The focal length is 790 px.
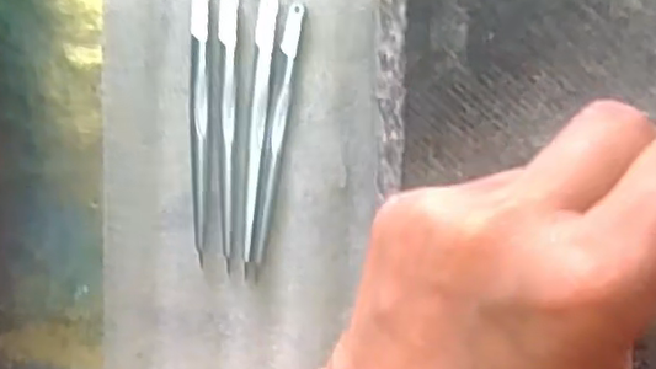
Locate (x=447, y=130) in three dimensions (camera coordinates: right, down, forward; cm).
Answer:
(3.8, -1.7, 25.8)

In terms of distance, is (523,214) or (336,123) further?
(336,123)

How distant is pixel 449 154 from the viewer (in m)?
0.26

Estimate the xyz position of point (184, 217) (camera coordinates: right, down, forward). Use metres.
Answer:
(-0.058, 0.013, 0.316)

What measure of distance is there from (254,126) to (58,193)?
8.7 centimetres

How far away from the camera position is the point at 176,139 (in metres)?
0.32

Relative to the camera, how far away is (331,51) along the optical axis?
1.030 ft

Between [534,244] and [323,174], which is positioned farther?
[323,174]

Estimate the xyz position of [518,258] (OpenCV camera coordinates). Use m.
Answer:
(0.040, 0.016, 0.168)

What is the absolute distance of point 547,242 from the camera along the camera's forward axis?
0.549 feet

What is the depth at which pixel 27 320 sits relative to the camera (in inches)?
12.68

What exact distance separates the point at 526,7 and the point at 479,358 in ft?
0.43

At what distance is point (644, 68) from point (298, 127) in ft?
0.41

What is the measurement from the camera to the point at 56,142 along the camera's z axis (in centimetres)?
32.0

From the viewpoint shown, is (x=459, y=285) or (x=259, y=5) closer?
(x=459, y=285)

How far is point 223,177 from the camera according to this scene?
1.033 ft

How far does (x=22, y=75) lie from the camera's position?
31.9 cm

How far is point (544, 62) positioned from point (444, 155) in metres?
0.04

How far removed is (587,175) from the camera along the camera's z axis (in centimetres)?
18.2

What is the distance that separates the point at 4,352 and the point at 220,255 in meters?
0.10

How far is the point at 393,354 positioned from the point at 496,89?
10.6 centimetres
